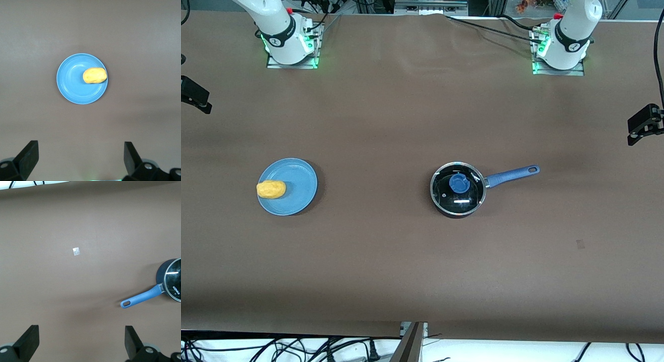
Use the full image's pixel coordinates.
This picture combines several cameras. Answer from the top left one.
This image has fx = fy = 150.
1. In order to align with the potato located at (x=94, y=75), should the arm translate left or right?
Right.
2. Is the plate located at (x=72, y=83) further left than the gripper is? Return a boolean.
True
3. How far into the scene is the potato located at (x=94, y=75), counting from the camera?
Approx. 54.6cm.
4. Please tell me if, in the camera image, the end effector must shift up or down to be aimed at the potato located at (x=94, y=75).
Up.
5. For the tool to point directly at the plate located at (x=72, y=83), does it move up or down in the camera picture?
Up.
